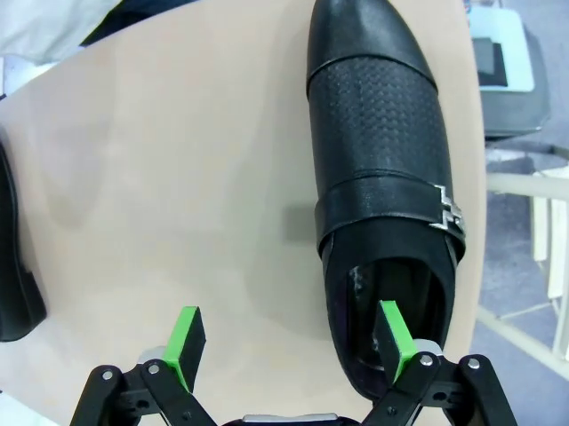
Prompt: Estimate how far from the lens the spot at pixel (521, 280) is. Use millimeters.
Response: approx. 1030 mm

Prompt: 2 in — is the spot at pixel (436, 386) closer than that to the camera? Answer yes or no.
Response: no

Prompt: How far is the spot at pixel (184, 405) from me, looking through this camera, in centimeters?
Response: approx. 7.7 cm

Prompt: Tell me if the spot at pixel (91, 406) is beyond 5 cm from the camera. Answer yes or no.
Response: yes

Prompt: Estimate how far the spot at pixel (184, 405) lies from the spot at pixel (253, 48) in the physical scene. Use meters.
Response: approx. 0.224 m

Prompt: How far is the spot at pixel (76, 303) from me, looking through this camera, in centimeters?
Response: approx. 31.7 cm

